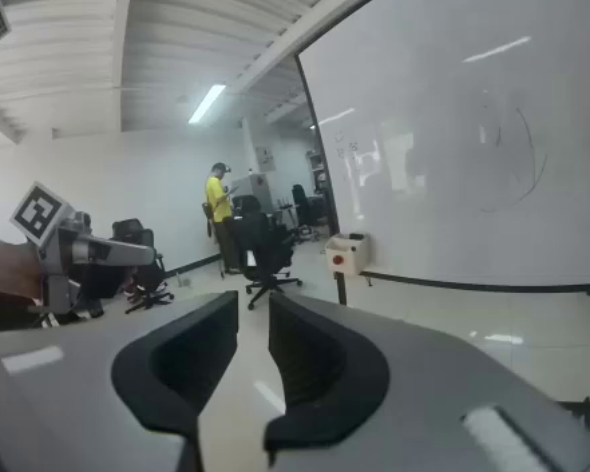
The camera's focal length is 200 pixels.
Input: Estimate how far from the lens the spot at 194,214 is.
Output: About 11.0 feet from the camera.
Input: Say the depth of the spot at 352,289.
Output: Depth: 7.1 feet.
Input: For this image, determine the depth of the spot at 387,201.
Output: It's 2.0 feet away.
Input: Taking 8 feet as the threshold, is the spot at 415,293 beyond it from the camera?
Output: no
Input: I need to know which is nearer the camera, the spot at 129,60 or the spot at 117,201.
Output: The spot at 129,60 is closest.
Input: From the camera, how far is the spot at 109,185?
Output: I'd estimate 7.5 feet.
